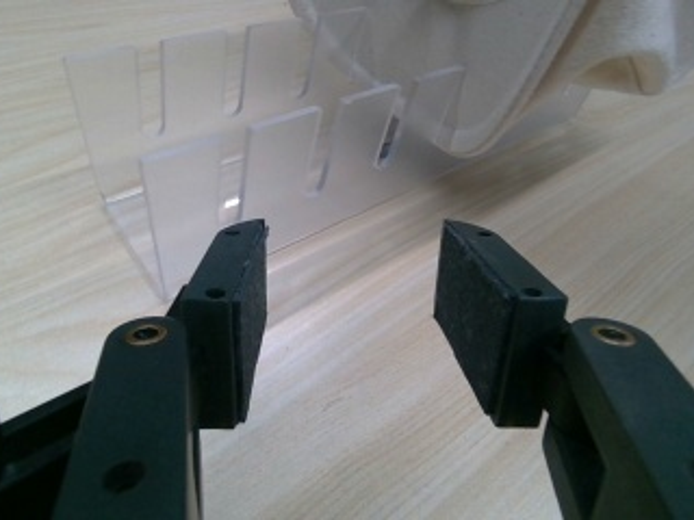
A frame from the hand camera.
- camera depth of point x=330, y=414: 6 inches
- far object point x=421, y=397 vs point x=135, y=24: point x=135, y=24
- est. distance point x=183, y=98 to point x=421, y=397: 6 inches
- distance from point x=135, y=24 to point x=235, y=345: 13 inches
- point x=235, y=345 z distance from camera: 3 inches
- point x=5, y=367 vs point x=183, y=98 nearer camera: point x=5, y=367
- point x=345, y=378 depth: 7 inches
